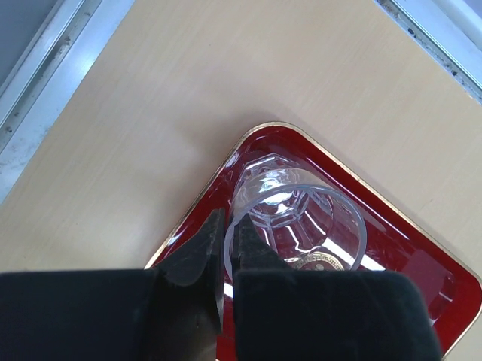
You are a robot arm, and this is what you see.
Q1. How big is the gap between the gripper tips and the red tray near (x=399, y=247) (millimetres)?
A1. Around 162 mm

